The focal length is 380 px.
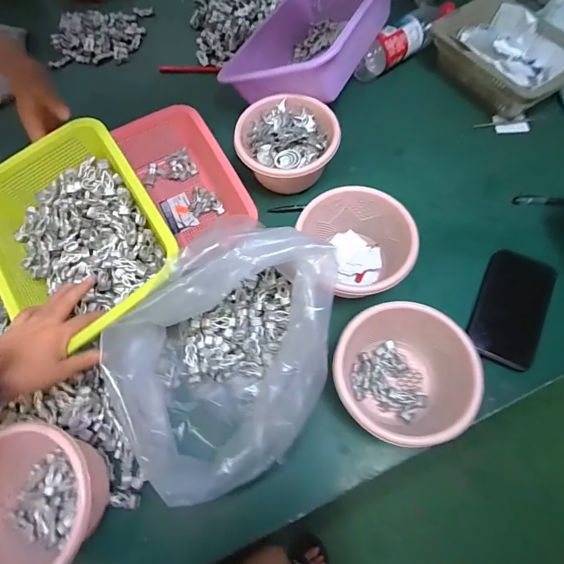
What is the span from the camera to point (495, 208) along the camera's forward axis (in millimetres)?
572

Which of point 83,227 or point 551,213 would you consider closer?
point 83,227

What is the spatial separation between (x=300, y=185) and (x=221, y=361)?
30.2 cm

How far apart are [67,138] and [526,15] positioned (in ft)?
2.421

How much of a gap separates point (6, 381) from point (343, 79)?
22.19 inches

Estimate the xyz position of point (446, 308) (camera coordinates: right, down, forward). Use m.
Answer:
(0.224, 0.036, 0.522)

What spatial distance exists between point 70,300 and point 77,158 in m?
0.207

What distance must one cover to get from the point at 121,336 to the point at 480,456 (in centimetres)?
110.9

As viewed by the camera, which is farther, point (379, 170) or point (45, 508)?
point (379, 170)

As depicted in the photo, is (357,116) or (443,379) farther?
(357,116)

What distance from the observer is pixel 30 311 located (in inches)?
16.15

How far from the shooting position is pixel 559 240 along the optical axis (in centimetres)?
55.2

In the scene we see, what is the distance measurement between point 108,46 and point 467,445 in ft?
4.424

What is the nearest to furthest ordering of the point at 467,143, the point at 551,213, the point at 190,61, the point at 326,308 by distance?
1. the point at 326,308
2. the point at 551,213
3. the point at 467,143
4. the point at 190,61

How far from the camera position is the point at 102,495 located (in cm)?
42.4

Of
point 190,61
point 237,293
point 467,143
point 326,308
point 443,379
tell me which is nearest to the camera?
point 326,308

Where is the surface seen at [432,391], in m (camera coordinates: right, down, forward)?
(0.183, 0.133, 0.465)

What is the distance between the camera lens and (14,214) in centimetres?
48.8

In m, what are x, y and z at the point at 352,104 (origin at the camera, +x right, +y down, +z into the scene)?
(0.122, -0.308, 0.666)

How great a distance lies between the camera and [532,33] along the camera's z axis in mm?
635

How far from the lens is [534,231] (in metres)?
0.552

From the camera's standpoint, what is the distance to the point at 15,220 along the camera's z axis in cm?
48.9

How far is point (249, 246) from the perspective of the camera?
0.395 metres
